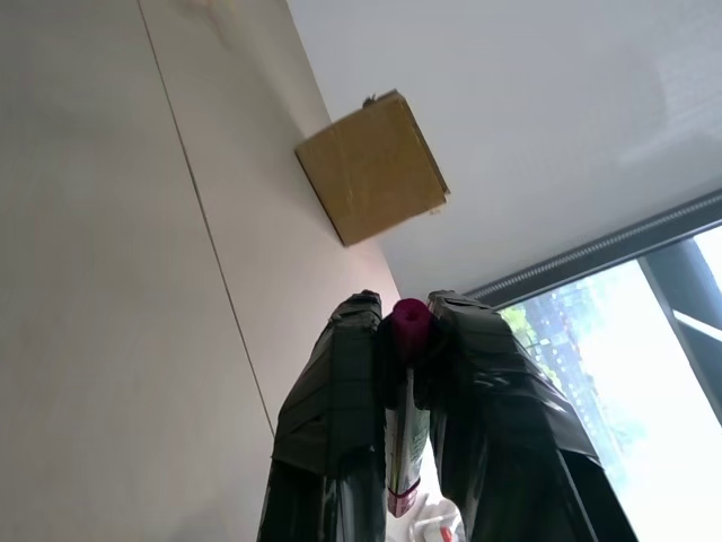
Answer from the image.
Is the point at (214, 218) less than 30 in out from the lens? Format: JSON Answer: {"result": true}
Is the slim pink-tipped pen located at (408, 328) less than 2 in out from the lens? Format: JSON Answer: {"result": false}
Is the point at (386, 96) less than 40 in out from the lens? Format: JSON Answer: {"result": true}
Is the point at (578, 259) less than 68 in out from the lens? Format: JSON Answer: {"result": true}
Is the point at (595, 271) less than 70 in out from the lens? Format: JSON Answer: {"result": true}
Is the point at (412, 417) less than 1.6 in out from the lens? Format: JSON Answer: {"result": false}
